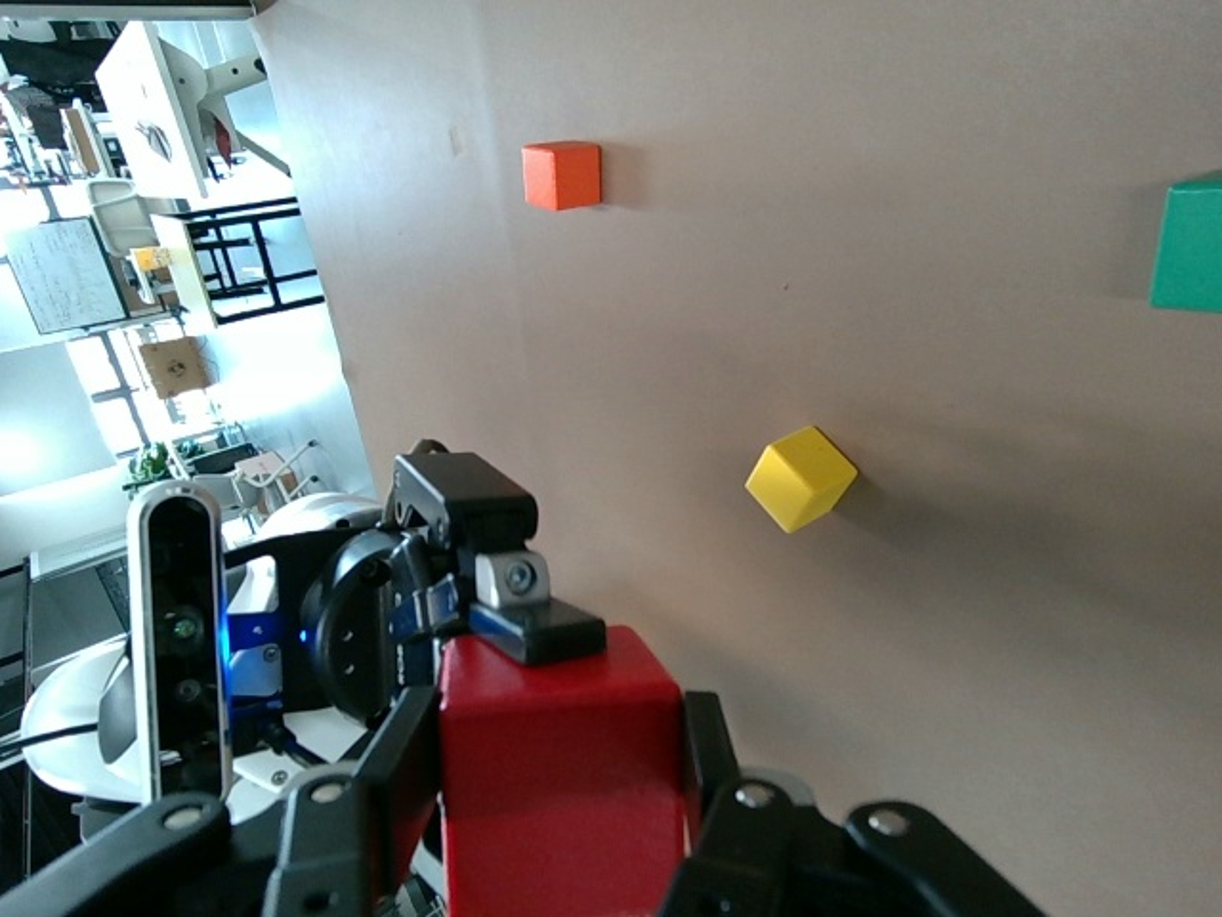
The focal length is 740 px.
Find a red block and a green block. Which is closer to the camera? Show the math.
Red block: at (562, 172), depth ≈ 62.7 cm
Green block: at (1190, 243), depth ≈ 29.0 cm
Comparison: 29.0 < 62.7
Answer: green block
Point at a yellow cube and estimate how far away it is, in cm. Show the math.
Position in the image: (799, 478)
Edge pixels: (765, 511), (831, 445)
Size in pixels = sqrt((831 - 765)^2 + (511 - 445)^2) = 93 px
Physical size ≈ 6.7 cm
Distance from the camera = focal length * physical size / size in pixels = 740 * 6.7 / 93 = 53.3 cm
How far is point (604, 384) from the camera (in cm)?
75.4
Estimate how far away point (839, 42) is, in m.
0.432
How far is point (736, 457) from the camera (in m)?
0.629
